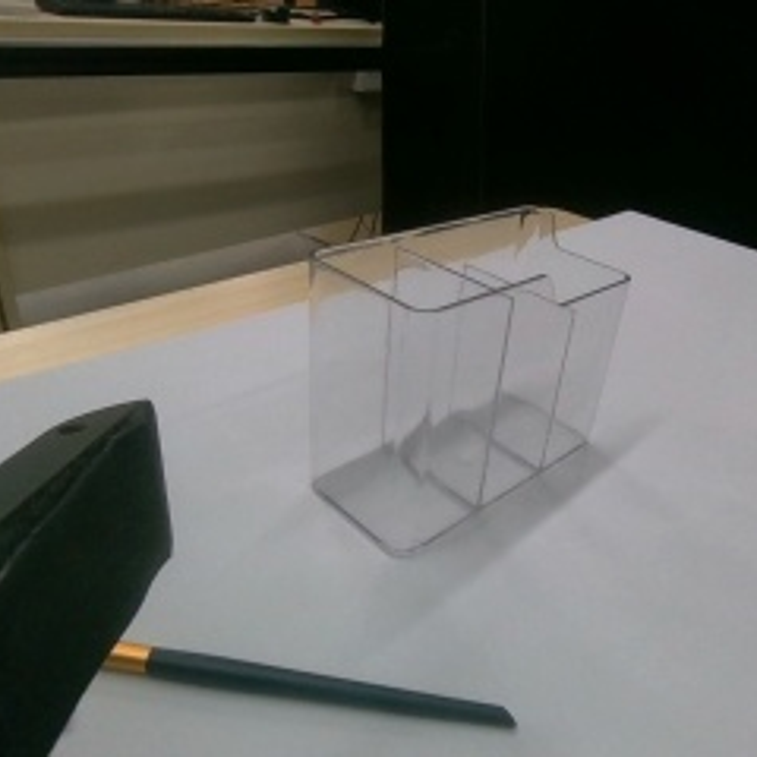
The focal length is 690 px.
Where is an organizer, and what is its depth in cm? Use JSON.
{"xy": [468, 313], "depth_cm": 21.7}
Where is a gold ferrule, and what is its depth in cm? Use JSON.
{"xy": [137, 660], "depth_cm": 20.3}
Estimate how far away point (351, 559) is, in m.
0.252
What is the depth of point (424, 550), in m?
0.260
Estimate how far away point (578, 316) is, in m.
0.270
